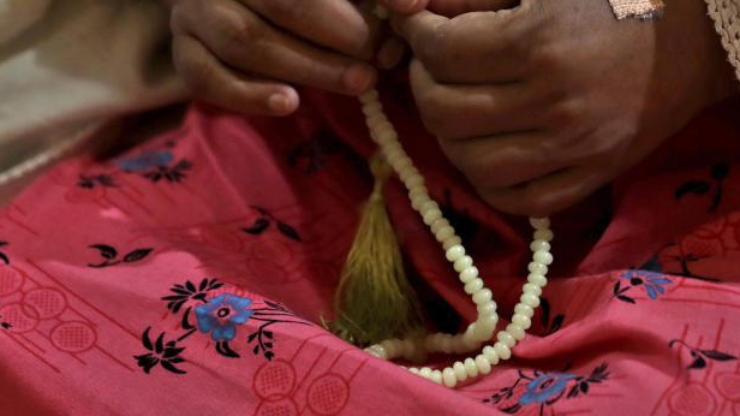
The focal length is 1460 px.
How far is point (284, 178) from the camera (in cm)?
52.7
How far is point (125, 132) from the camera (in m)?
0.604
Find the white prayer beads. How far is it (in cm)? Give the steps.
Location: (464, 274)
Edge pixels: (375, 89), (493, 366)
Span in the image = sqrt((493 - 375)**2 + (366 - 89)**2) = 301 px
Actual span ~ 9.6 cm
Distance from the camera = focal length * actual span / span in the image = 1460 * 9.6 / 301 = 46.6 cm
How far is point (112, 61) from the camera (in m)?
0.581
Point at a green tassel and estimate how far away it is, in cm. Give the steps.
Location: (375, 277)
Edge pixels: (373, 342), (380, 152)
Span in the image = sqrt((380 - 373)**2 + (342 - 152)**2) = 190 px
Actual span ~ 6.3 cm
Distance from the camera = focal length * actual span / span in the image = 1460 * 6.3 / 190 = 48.4 cm
